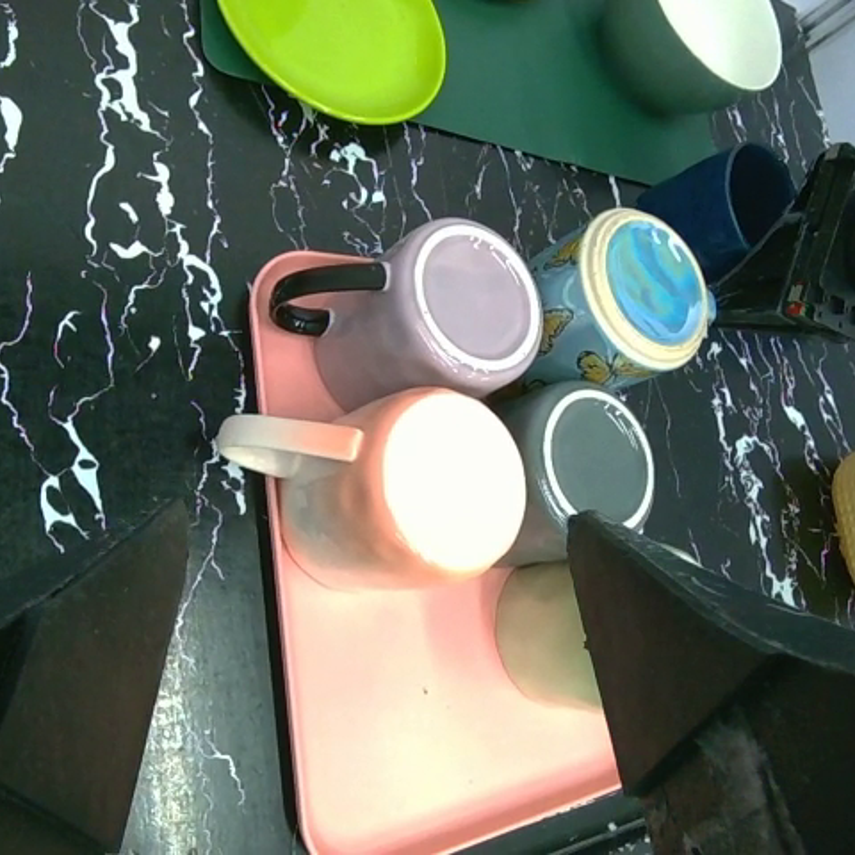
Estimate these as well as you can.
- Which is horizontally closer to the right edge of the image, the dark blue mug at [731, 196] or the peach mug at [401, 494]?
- the dark blue mug
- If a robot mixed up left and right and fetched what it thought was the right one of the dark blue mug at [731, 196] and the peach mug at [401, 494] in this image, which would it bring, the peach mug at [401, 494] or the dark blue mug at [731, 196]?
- the peach mug
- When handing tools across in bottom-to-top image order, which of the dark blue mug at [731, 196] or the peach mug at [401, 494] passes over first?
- the peach mug
